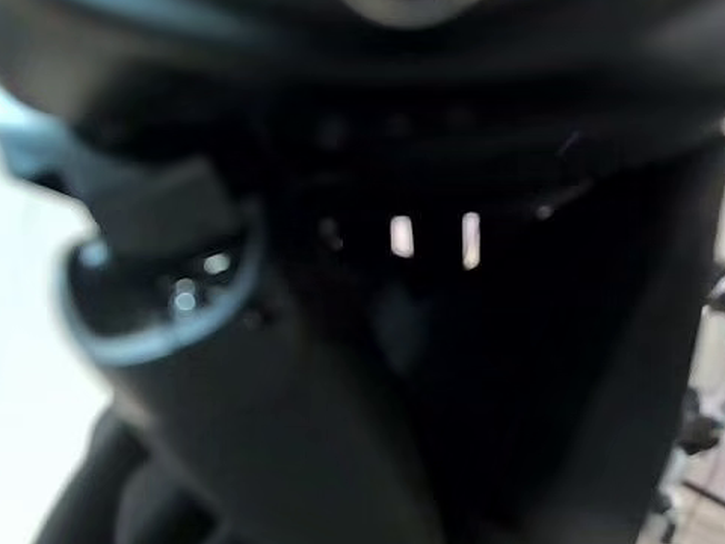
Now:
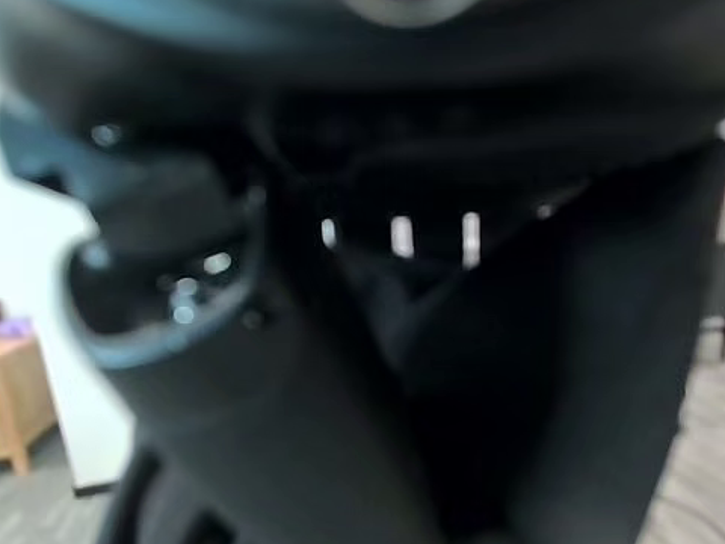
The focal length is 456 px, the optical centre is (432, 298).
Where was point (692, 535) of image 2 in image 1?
out of view
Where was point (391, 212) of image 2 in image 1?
on the gripper
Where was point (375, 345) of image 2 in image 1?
on the gripper
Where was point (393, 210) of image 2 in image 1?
on the gripper
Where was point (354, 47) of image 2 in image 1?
on the gripper
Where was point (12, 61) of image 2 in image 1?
on the gripper
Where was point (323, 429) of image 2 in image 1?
on the gripper
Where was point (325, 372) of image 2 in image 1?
on the gripper
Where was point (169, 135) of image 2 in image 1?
on the gripper
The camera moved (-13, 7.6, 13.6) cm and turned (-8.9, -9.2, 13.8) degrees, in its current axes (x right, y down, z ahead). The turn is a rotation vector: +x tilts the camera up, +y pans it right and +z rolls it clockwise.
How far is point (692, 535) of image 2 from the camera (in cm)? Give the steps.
In image 1: out of view, so can't triangulate
Depth by eye ≈ 108.4 cm
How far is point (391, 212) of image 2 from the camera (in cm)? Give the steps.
In image 1: it moves with the camera, so can't triangulate
Depth by eye ≈ 7.2 cm
